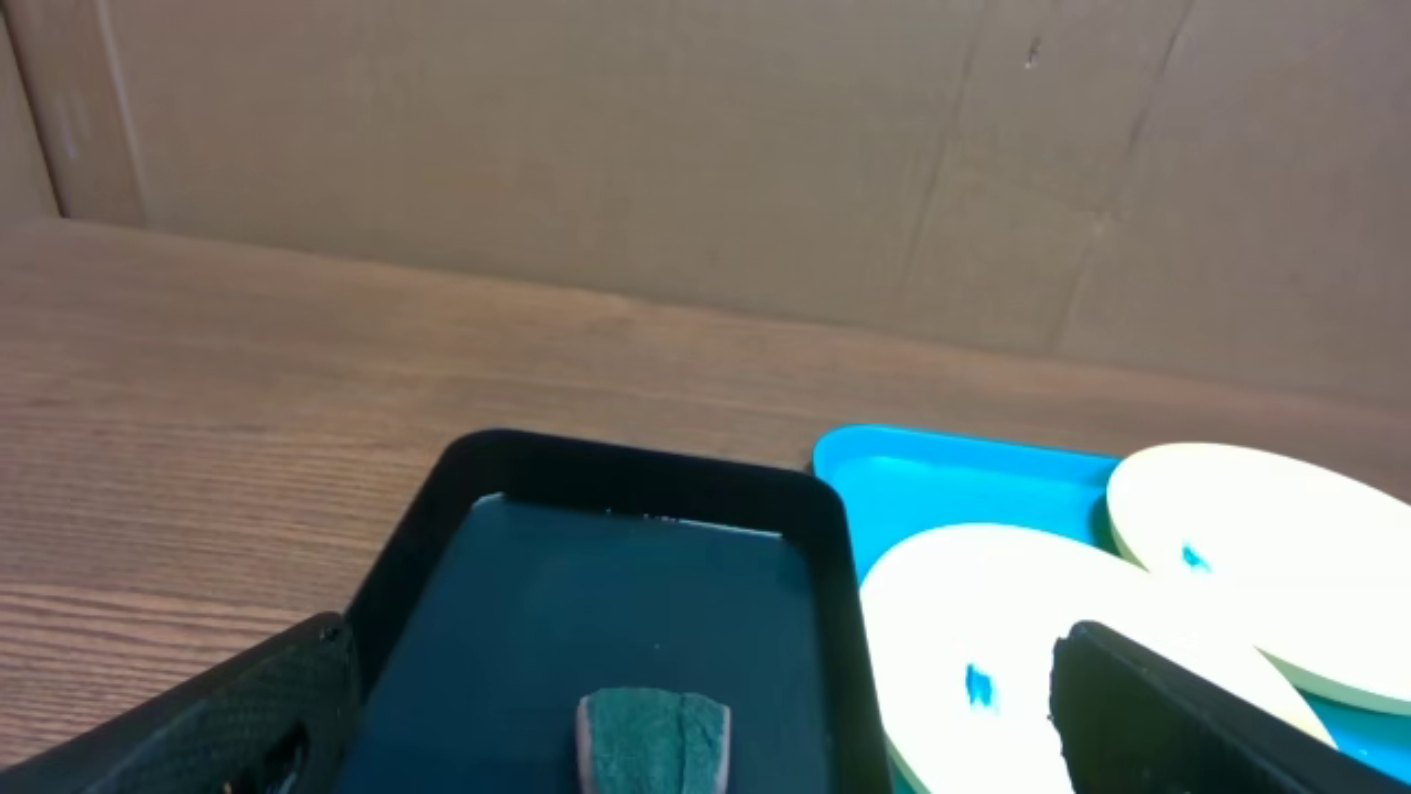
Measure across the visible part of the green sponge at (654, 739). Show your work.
Physical span: about 5.0 cm
Edges: (576, 739), (728, 739)
Span in the image = 728 - 576 = 152 px
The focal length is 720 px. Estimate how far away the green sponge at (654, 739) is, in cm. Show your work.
Distance = focal length * physical span / span in the image = 720 * 5.0 / 152 = 23.7 cm
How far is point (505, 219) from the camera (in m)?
0.595
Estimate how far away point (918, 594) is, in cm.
32.4
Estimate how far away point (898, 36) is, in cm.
51.7
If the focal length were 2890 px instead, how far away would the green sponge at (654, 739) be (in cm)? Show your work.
Distance = focal length * physical span / span in the image = 2890 * 5.0 / 152 = 95.1 cm
